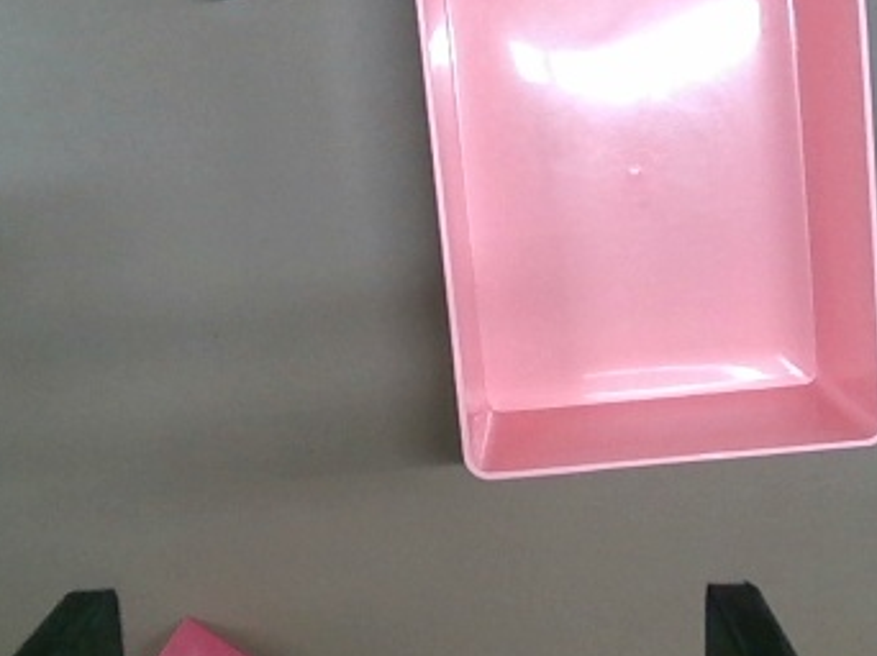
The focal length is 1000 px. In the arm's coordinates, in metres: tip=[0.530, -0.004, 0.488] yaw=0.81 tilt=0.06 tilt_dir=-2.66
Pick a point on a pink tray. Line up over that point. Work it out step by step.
Pink tray: pixel (865, 134)
Spot straight below the gripper: (502, 259)
Error right in the image ≈ 0.201 m
Error up in the image ≈ 0.079 m
Image right, in the arm's axes = (cos(yaw), sin(yaw)) = (cos(0.81), sin(0.81)) = (0.689, 0.724)
Image up, in the arm's axes = (-sin(yaw), cos(yaw)) = (-0.724, 0.689)
Move = error right · image right + error up · image up = 0.201 · (0.689, 0.724) + 0.079 · (-0.724, 0.689) = (0.081, 0.200) m
New position = tip + move = (0.530, -0.004) + (0.081, 0.200) = (0.611, 0.196) m
Distance to move = √(0.081² + 0.200²) = 0.216 m
Already lined up (within 0.02 m)? 0.216 ≥ 0.02, so no
